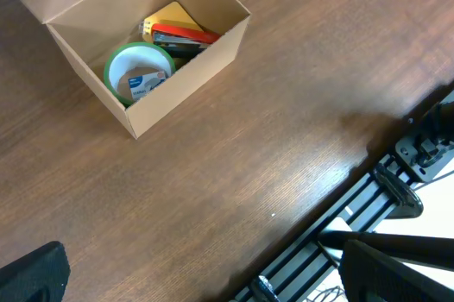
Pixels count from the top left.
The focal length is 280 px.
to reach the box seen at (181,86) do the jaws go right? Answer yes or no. no
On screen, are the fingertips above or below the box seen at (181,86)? Below.
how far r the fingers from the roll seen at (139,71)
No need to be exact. Approximately 0.35 meters.
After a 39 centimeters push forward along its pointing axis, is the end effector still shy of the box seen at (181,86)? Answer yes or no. no
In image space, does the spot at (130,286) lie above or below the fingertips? Below.
